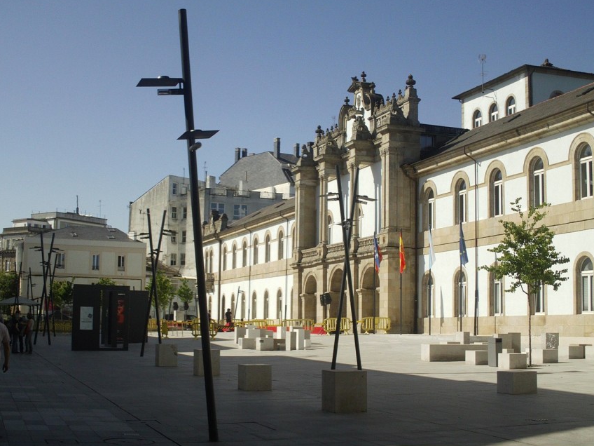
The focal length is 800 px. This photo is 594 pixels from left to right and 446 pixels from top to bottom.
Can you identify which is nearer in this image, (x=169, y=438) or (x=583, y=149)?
(x=169, y=438)

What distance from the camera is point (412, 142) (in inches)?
1945

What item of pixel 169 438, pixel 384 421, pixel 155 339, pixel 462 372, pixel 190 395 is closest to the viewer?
pixel 169 438

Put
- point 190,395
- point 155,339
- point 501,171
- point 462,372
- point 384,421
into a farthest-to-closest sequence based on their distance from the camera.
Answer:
1. point 155,339
2. point 501,171
3. point 462,372
4. point 190,395
5. point 384,421

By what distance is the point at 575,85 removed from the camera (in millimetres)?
55648

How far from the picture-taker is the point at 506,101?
186ft

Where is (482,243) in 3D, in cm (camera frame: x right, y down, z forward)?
(956, 107, 4162)

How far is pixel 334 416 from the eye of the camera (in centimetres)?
1254

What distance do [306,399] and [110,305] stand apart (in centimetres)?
2183

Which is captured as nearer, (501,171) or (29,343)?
(29,343)

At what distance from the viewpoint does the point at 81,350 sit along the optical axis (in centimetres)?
3447

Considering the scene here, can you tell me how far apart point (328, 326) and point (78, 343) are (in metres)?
20.5

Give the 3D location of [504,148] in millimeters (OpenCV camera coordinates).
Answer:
(10331, -3708, 40265)

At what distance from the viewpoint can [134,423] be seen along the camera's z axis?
11425 mm

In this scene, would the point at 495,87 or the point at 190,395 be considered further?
the point at 495,87

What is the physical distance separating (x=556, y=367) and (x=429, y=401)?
10780 millimetres

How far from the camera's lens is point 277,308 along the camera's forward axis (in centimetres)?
6598

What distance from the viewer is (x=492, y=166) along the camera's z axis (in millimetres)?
41240

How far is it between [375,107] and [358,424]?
42.8m

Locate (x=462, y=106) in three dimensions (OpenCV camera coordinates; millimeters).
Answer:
(12708, -8944, 62091)

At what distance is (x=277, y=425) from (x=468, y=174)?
33782 millimetres

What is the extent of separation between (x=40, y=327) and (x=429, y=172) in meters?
33.1

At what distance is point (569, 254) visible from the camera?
35.4 metres
